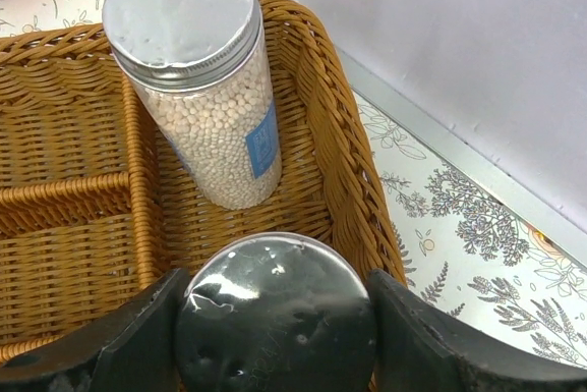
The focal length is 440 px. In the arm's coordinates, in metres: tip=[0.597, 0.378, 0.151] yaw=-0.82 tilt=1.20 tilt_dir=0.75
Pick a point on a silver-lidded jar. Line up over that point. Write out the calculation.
Silver-lidded jar: pixel (181, 17)
Going straight down, the gripper lands at: (277, 276)
Offset right in the image ≈ -0.033 m
Offset up in the image ≈ 0.089 m
Image right, in the arm's axes = (cos(yaw), sin(yaw)) = (cos(-0.82), sin(-0.82)) = (0.682, -0.731)
Image up, in the arm's axes = (-sin(yaw), cos(yaw)) = (0.731, 0.682)
Move = offset right × image right + offset up × image up = -0.033 × (0.682, -0.731) + 0.089 × (0.731, 0.682) = (0.043, 0.085) m
Goal = tip + move = (0.597, 0.378) + (0.043, 0.085) = (0.640, 0.463) m
Length of the move = √(0.043² + 0.085²) = 0.095 m
Lined up to begin with (within 0.02 m)? 0.095 ≥ 0.02, so no
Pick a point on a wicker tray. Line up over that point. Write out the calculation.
Wicker tray: pixel (25, 206)
Going straight down, the gripper lands at: (277, 276)
Offset right in the image ≈ -0.145 m
Offset up in the image ≈ 0.059 m
Image right, in the arm's axes = (cos(yaw), sin(yaw)) = (cos(-0.82), sin(-0.82)) = (0.682, -0.731)
Image up, in the arm's axes = (-sin(yaw), cos(yaw)) = (0.731, 0.682)
Move = offset right × image right + offset up × image up = -0.145 × (0.682, -0.731) + 0.059 × (0.731, 0.682) = (-0.056, 0.146) m
Goal = tip + move = (0.597, 0.378) + (-0.056, 0.146) = (0.541, 0.524) m
Length of the move = √((-0.056)² + 0.146²) = 0.156 m
Lined up to begin with (within 0.02 m)? 0.156 ≥ 0.02, so no
